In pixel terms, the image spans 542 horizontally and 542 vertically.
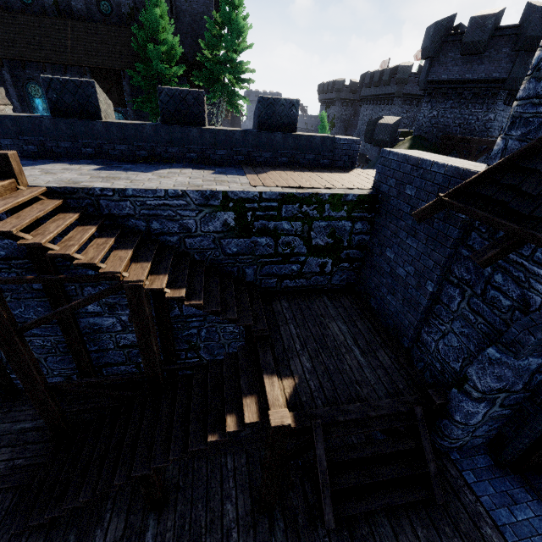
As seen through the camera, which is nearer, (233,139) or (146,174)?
(146,174)

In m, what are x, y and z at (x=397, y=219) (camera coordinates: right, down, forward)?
(2.90, -1.17, 6.21)

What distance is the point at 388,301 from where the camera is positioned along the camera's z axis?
6648 mm

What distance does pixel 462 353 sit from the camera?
188 inches

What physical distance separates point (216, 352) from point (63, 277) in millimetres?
4986

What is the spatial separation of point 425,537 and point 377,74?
1843 inches

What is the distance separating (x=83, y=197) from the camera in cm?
562

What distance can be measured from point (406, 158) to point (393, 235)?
1.66m

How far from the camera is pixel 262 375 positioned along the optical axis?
5328 millimetres

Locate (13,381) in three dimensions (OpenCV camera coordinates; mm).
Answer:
(-7278, 3119, 7648)

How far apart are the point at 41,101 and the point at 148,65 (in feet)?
33.7

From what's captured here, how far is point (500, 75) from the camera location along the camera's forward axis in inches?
647

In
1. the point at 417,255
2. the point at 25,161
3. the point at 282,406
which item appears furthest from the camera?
the point at 25,161

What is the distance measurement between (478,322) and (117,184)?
747 cm

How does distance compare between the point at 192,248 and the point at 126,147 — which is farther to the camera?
the point at 126,147

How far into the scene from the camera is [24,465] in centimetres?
639

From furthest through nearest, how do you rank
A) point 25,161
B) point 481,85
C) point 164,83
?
point 164,83
point 481,85
point 25,161

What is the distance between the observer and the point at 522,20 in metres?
15.2

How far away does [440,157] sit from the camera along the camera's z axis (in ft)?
18.5

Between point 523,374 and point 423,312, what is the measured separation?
1776mm

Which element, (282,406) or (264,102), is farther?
(264,102)

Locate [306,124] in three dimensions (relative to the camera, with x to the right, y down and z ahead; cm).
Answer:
(1000, -4158, 7712)

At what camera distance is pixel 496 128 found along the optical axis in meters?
18.5
